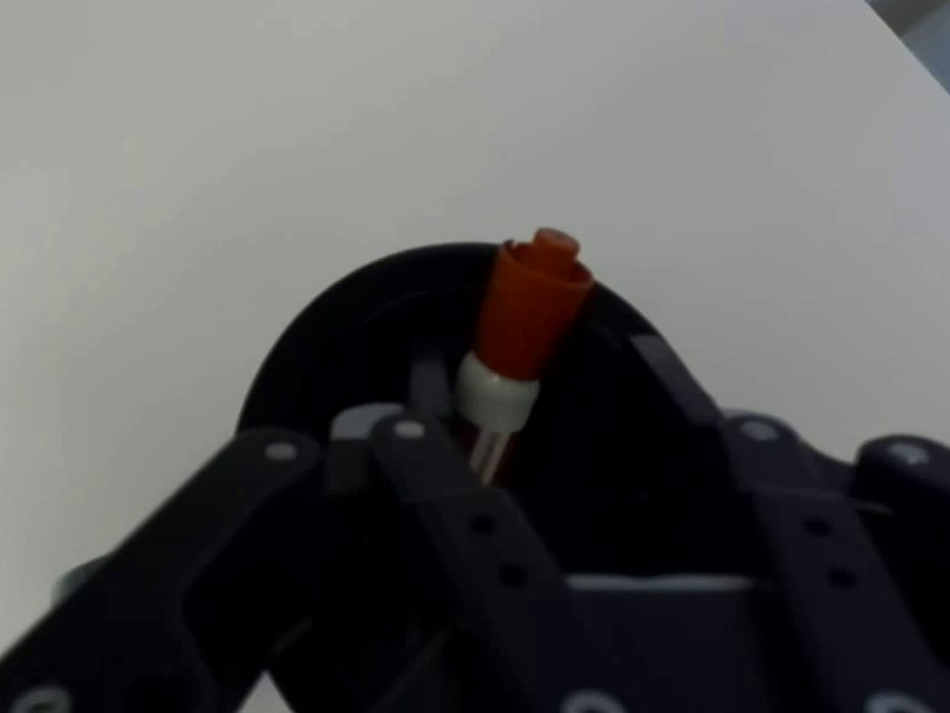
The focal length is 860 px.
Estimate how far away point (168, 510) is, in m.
0.106
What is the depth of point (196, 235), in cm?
25.7
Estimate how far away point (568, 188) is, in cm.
29.7
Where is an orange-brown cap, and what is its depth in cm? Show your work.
Pixel: (541, 280)
Edges: (494, 370), (563, 232)
Apparent size = sqrt((563 - 494)^2 + (370 - 232)^2) = 154 px
Actual size ≈ 3.0 cm
Depth = focal length * actual size / apparent size = 860 * 3.0 / 154 = 16.8 cm
